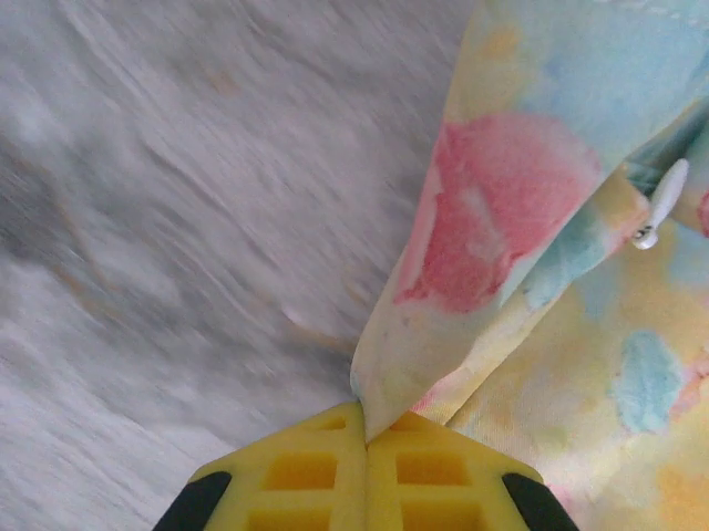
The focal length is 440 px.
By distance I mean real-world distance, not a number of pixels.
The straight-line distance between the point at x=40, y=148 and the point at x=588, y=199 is 170 mm.
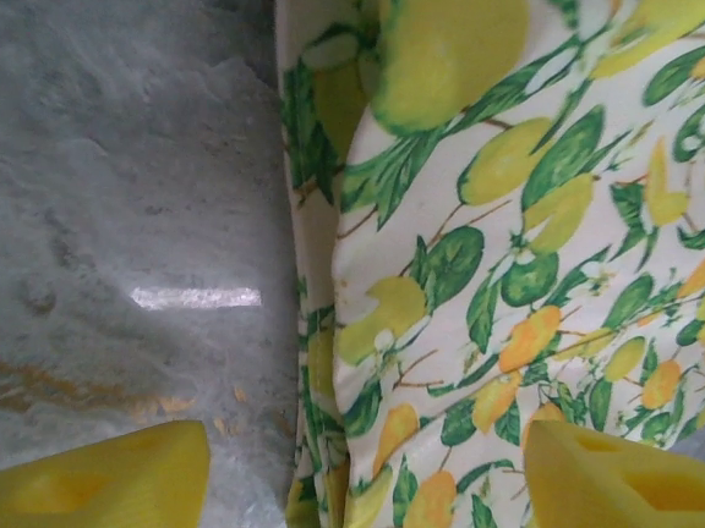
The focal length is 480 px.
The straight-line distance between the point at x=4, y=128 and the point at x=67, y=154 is 8 mm.
